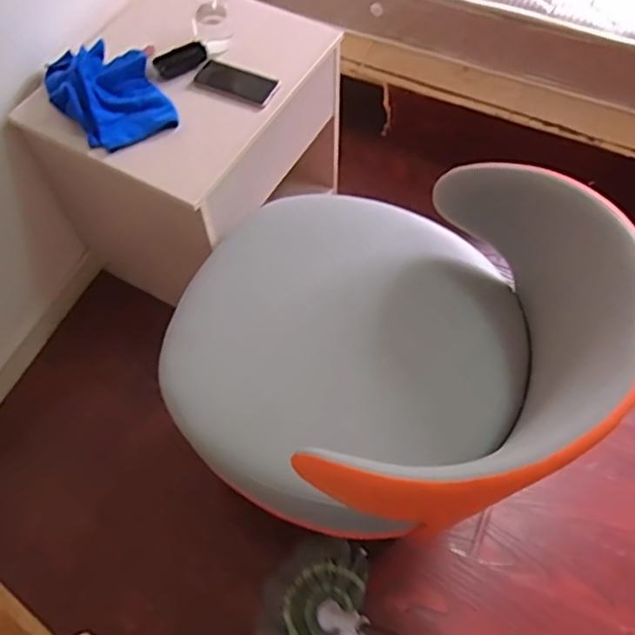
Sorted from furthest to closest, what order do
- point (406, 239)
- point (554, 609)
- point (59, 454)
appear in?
point (59, 454)
point (554, 609)
point (406, 239)

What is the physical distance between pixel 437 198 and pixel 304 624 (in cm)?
84.5

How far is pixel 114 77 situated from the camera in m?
1.16

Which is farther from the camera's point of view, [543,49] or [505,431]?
[543,49]

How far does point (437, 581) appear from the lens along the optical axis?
4.198 feet

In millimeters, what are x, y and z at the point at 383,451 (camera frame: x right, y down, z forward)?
(109, 221, 1009)

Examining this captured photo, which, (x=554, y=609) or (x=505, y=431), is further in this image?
(x=554, y=609)

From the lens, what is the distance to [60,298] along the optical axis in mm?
1475

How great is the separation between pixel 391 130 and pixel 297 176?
0.37m

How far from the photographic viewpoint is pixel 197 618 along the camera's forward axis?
4.101 ft

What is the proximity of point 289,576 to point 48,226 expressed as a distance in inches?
37.43

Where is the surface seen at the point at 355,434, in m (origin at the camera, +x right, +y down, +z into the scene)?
(0.063, 0.195, 1.018)

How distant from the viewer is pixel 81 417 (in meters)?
1.51

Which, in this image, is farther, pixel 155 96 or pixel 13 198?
pixel 13 198

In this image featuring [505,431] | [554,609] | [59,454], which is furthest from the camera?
[59,454]

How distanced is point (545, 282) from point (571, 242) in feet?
0.31

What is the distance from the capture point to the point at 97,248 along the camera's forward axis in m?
1.52

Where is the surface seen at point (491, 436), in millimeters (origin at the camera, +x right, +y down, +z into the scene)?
(286, 196, 1006)

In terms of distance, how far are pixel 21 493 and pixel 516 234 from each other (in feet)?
4.09

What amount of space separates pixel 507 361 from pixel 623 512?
0.57 metres

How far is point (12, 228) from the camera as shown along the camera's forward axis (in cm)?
134.7

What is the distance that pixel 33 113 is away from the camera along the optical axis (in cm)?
114.5

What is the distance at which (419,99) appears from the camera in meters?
1.69
